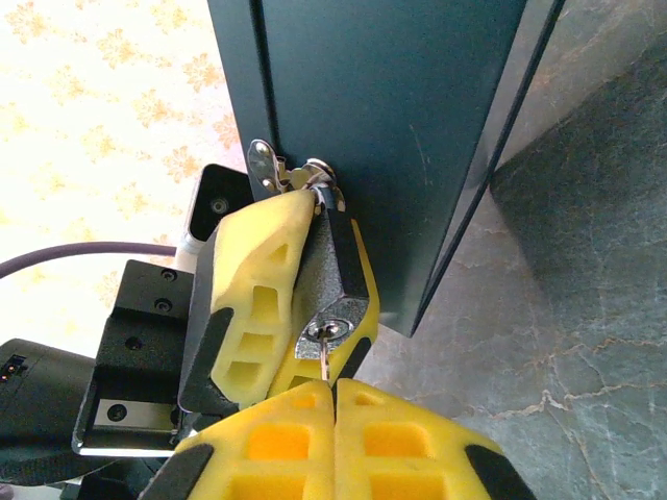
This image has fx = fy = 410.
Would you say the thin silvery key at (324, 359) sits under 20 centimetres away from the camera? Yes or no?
yes

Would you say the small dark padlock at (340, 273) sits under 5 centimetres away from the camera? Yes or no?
no

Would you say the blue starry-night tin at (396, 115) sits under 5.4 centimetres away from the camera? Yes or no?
no

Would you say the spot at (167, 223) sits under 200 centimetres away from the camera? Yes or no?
yes

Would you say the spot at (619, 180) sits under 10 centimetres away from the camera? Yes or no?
no

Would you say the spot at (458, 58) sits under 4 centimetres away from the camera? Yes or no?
no

